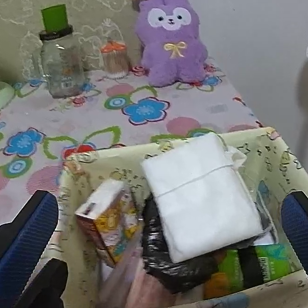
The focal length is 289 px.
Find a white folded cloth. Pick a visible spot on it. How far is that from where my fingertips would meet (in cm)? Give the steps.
Where the fingertips would meet: pixel (171, 193), depth ≈ 12.9 cm
White folded cloth: pixel (204, 195), depth ≈ 20.5 cm
Ahead = object depth - fingertip depth = 20.5 - 12.9 = 7.6 cm
Right of the fingertips ≈ 2.5 cm
Down from the fingertips ≈ 2.3 cm
Straight-line distance = √(ahead² + right² + down²) = √(7.6² + 2.5² + 2.3²) = 8.3 cm
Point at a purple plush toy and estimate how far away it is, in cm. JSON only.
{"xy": [171, 46], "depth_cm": 56.5}
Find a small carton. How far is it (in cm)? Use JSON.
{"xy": [110, 220], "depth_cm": 21.5}
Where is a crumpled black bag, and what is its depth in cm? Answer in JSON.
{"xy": [166, 264], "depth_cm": 19.0}
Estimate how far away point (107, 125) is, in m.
0.47
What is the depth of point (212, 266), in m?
0.19
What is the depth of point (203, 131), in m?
0.44
